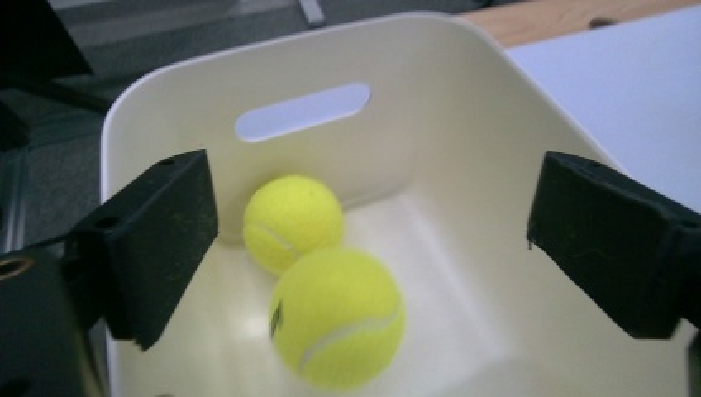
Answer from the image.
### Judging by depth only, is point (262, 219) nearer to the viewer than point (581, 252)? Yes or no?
No

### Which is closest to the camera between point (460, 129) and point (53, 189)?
point (460, 129)

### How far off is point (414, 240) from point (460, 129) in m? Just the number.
0.094

